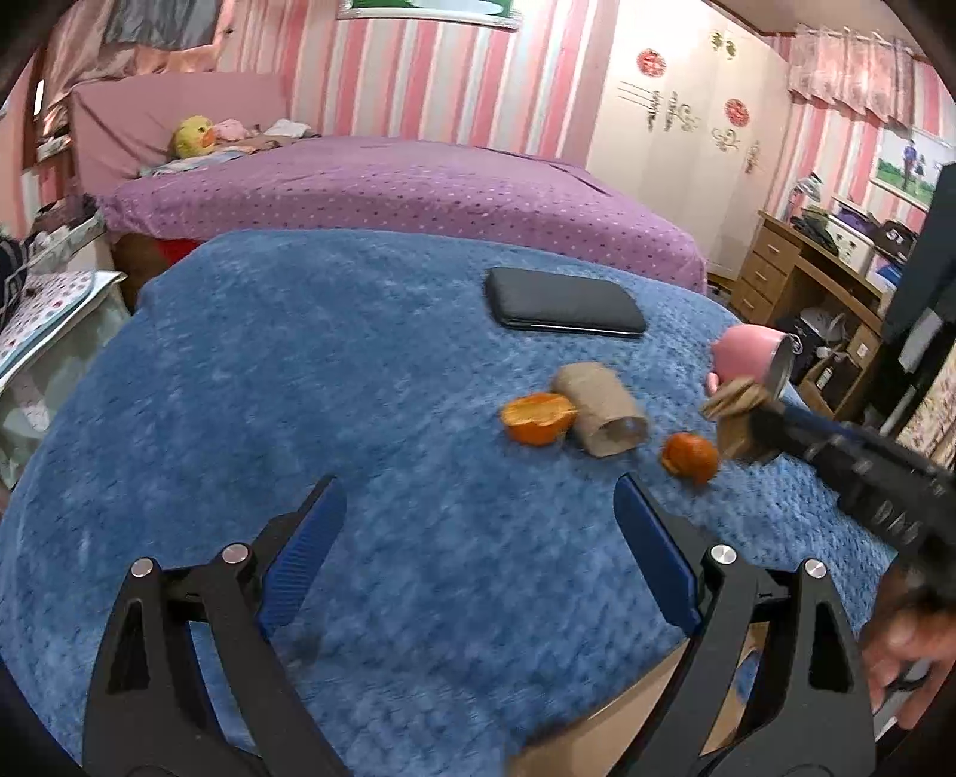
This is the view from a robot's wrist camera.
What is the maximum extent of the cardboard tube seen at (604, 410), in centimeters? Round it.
Maybe 6 cm.
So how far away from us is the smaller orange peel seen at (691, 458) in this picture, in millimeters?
It's roughly 198 mm from the lens.
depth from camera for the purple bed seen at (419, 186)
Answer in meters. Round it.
Somewhere near 0.84 m.
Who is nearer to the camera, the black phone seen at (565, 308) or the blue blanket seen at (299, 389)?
The blue blanket is in front.
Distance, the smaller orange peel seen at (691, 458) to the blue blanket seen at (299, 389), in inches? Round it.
~10 in
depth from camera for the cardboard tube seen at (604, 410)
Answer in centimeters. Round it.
Approximately 20 cm.
